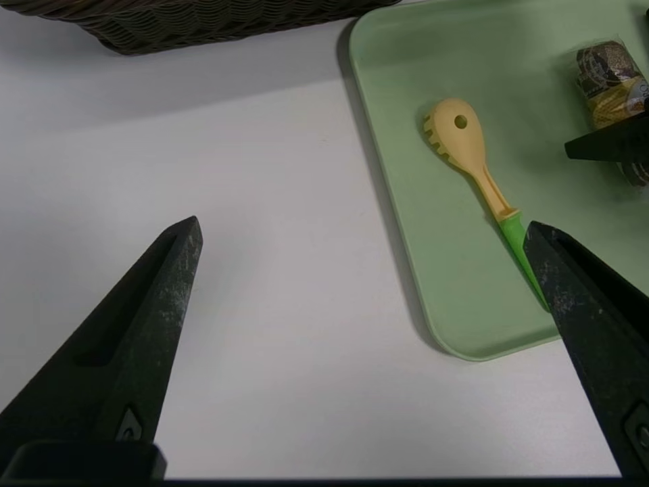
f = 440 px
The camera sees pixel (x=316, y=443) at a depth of 279 mm.
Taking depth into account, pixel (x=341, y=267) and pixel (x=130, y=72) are 209 mm apart.
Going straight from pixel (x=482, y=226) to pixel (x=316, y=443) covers 188 mm.
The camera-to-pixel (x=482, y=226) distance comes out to 315 mm.
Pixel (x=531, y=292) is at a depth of 308 mm.
